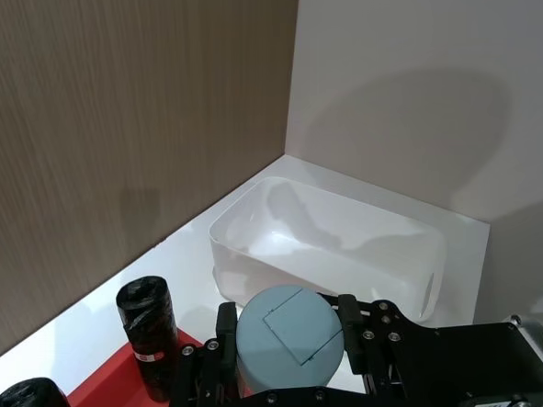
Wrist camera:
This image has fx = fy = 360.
camera depth of the white box located at (345, 235): 612 mm
closer one (pixel (146, 54), pixel (367, 32)): pixel (146, 54)
pixel (229, 59) camera depth: 623 mm
